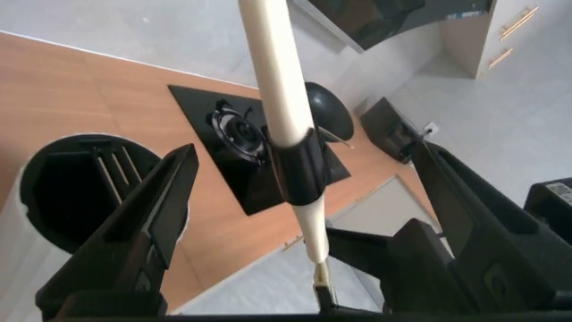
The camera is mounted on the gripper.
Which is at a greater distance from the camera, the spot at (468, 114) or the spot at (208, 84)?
spot at (468, 114)
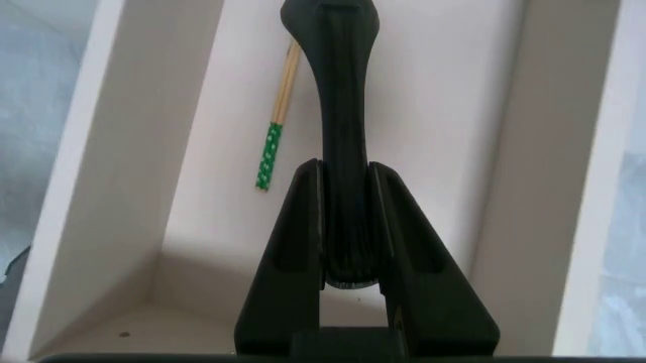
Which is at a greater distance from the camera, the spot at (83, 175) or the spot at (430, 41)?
spot at (430, 41)
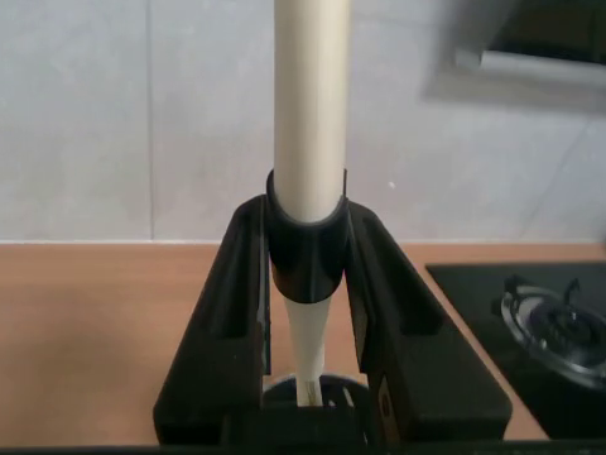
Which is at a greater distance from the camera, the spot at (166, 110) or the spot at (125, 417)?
spot at (166, 110)
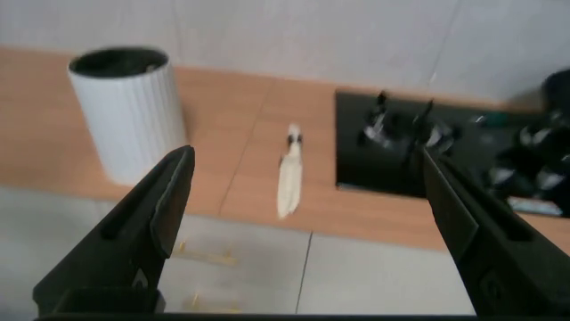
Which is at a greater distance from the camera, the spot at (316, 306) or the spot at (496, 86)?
spot at (496, 86)
